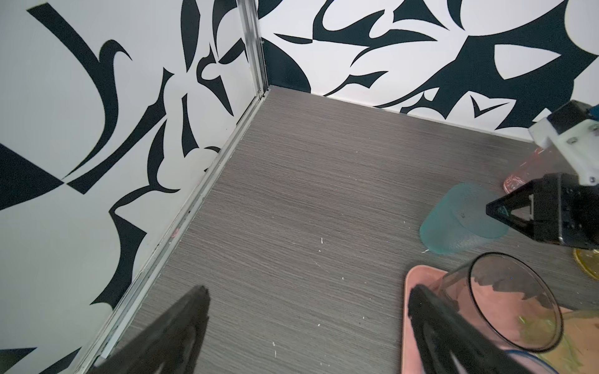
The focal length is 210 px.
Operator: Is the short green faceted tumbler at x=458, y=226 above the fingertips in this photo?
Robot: Yes.
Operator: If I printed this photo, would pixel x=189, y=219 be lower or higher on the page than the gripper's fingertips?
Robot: Higher.
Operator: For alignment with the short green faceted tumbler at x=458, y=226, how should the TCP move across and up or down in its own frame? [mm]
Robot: Right: 210 mm / down: 95 mm.
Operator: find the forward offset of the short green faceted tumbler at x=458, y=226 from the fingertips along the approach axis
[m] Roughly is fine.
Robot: 0.16 m.
